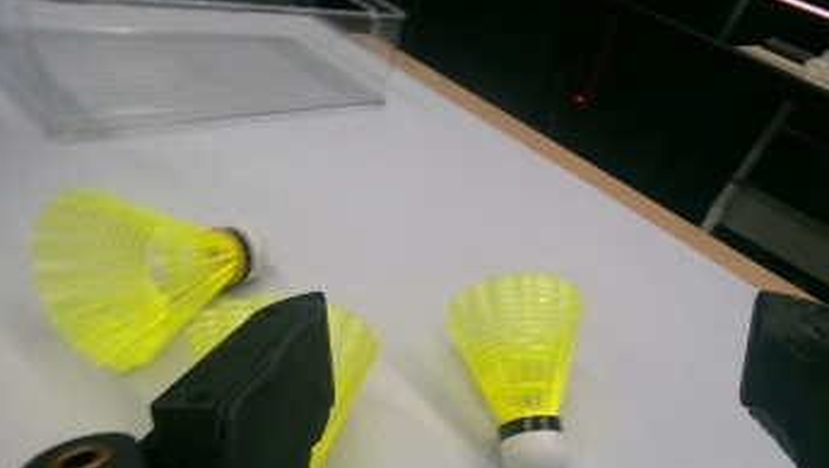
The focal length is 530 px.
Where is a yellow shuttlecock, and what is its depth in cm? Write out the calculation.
Pixel: (514, 314)
Opposite edges: (498, 448), (518, 273)
Size in pixels = √((518 - 498)² + (448 - 273)²) = 176 px
Physical size ≈ 7.1 cm
Depth = focal length · physical size / size in pixels = 530 · 7.1 / 176 = 21.4 cm
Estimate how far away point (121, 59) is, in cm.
28.9
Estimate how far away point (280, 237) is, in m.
0.284
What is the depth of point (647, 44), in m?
1.764
